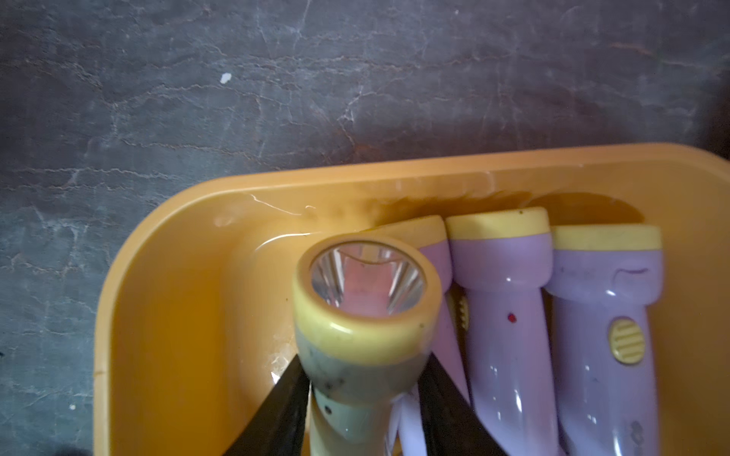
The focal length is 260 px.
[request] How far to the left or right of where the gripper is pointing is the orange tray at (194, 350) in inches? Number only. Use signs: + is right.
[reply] -3.0
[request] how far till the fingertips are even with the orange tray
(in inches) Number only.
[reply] 0.6
